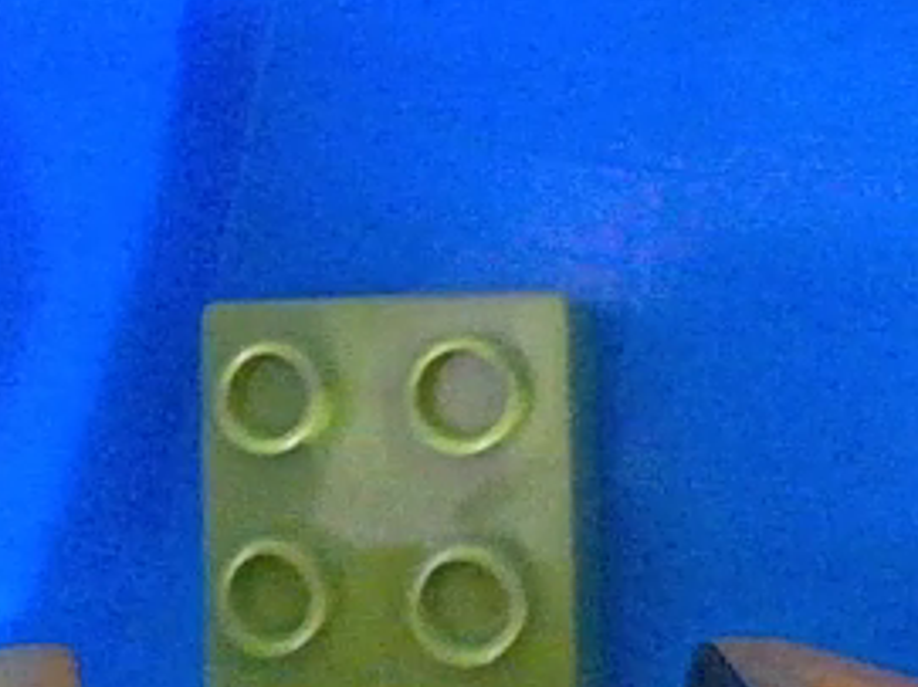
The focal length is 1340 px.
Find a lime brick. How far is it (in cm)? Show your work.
Location: (384, 665)
Opposite edges: (204, 656), (587, 656)
Span in the image = 587 - 204 = 383 px
Physical span ≈ 3.1 cm
Distance from the camera = focal length * physical span / span in the image = 1340 * 3.1 / 383 = 10.8 cm
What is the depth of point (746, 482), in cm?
11.7
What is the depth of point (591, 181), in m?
0.124
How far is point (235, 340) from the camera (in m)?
0.111
